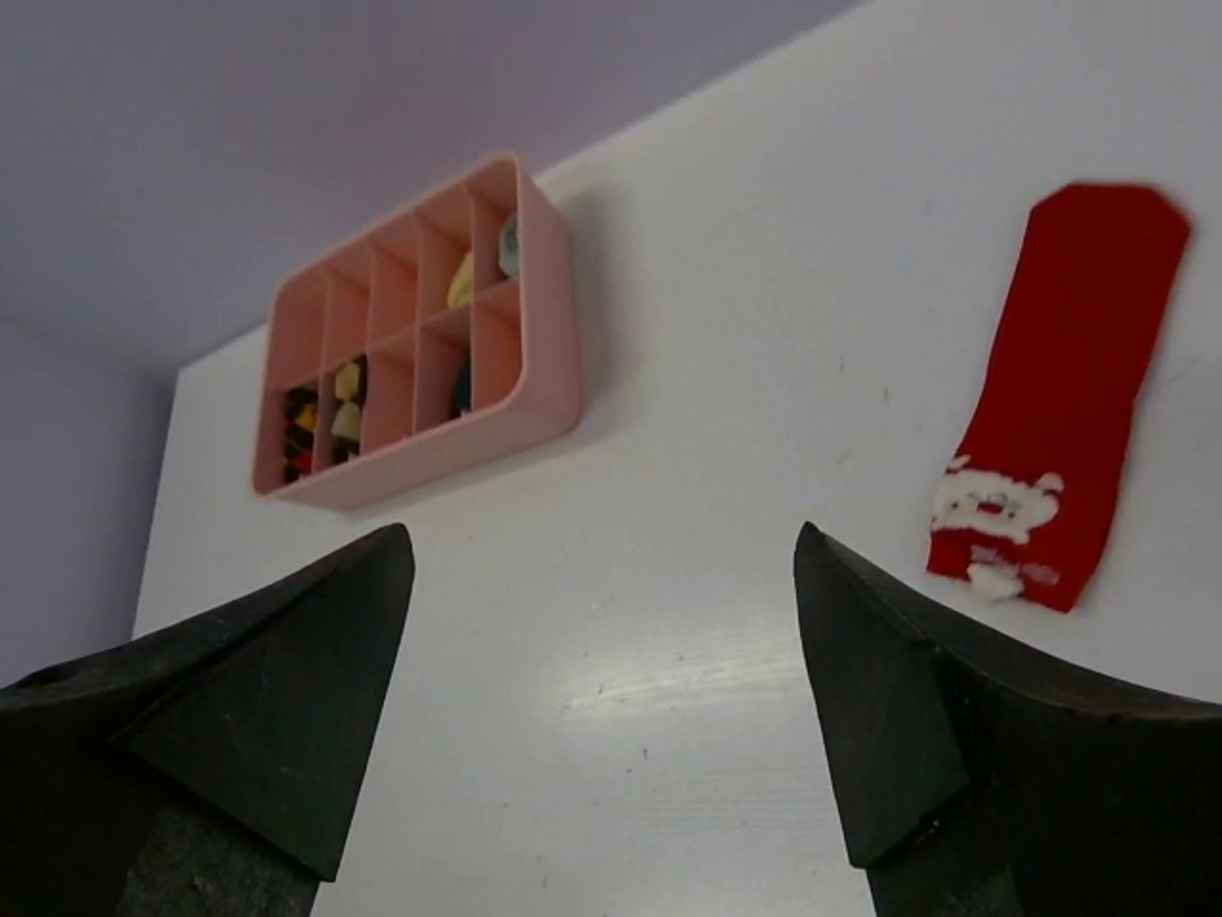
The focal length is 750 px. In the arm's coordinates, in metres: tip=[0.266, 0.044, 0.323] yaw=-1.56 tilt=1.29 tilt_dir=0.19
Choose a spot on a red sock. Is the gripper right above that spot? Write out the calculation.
Red sock: at (1024, 507)
Where the gripper would land: (935, 670)
Error right in the image ≈ 0.058 m
Error up in the image ≈ 0.080 m
Image right, in the arm's axes = (cos(yaw), sin(yaw)) = (cos(-1.56), sin(-1.56)) = (0.011, -1.000)
Image up, in the arm's axes = (-sin(yaw), cos(yaw)) = (1.000, 0.011)
Move = error right × image right + error up × image up = 0.058 × (0.011, -1.000) + 0.080 × (1.000, 0.011) = (0.081, -0.057) m
Goal = tip + move = (0.266, 0.044) + (0.081, -0.057) = (0.347, -0.013) m
Length of the move = √(0.081² + (-0.057)²) = 0.099 m
Lined up (within 0.02 m)? 0.099 ≥ 0.02, so no
